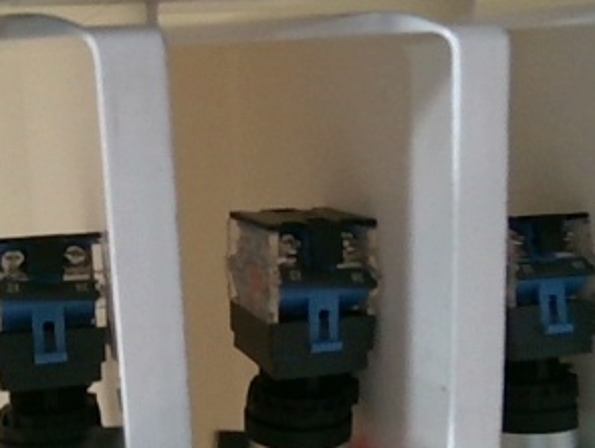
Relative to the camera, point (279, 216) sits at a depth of 21.0 cm.
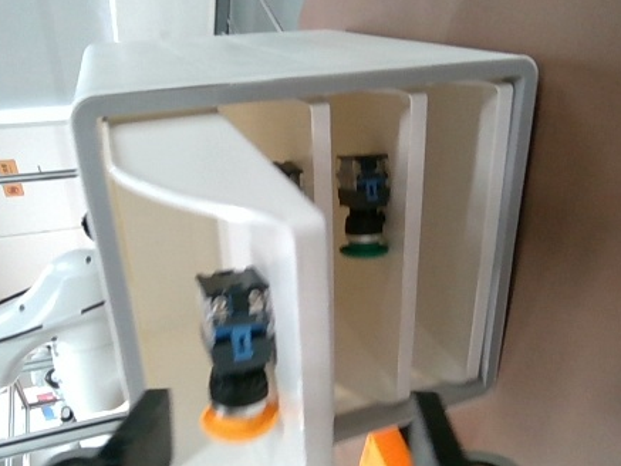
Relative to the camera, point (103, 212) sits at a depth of 29.5 cm.
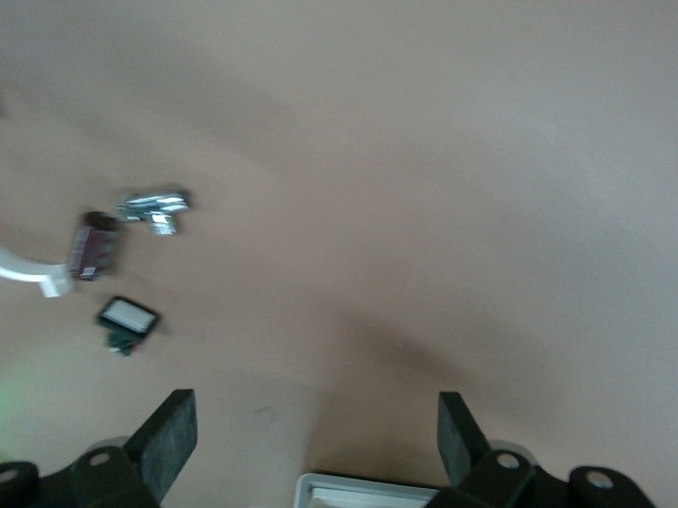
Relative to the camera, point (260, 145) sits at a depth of 33.8 cm.
